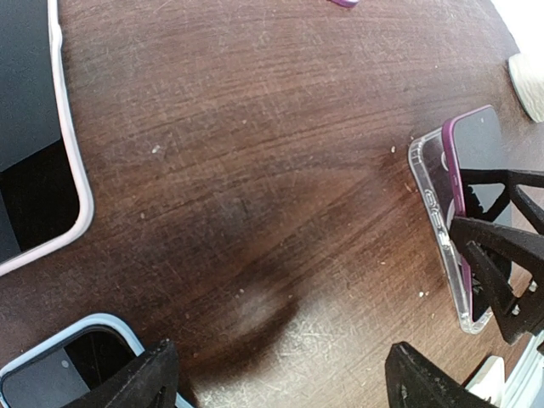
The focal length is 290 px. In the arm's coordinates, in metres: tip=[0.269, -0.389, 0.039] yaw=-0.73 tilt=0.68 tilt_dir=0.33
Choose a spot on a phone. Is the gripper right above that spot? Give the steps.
Phone: pixel (46, 199)
Where the gripper would land: (258, 339)
Error right in the image ≈ -0.090 m
Error up in the image ≈ 0.056 m
Image right, in the arm's axes = (cos(yaw), sin(yaw)) = (cos(-0.73), sin(-0.73)) = (0.745, -0.667)
Image up, in the arm's axes = (-sin(yaw), cos(yaw)) = (0.667, 0.745)
Move = error right × image right + error up × image up = -0.090 × (0.745, -0.667) + 0.056 × (0.667, 0.745) = (-0.030, 0.102) m
Goal = tip + move = (0.269, -0.389) + (-0.030, 0.102) = (0.239, -0.287) m
Distance to move = √((-0.030)² + 0.102²) = 0.106 m
Lined up (within 0.02 m)? 0.106 ≥ 0.02, so no
